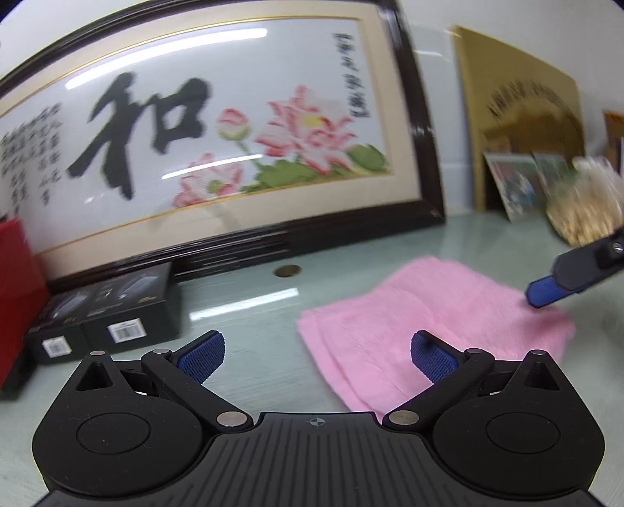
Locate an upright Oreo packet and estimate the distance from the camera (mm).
I can't see the upright Oreo packet here.

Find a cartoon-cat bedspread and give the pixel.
I can't tell, because I don't see any cartoon-cat bedspread.

Is there a gold plaque in this image? Yes or no?
yes

Locate the pale green table with one point.
(242, 308)

How far does the camera sit from the spot at (480, 96)?
446 millimetres

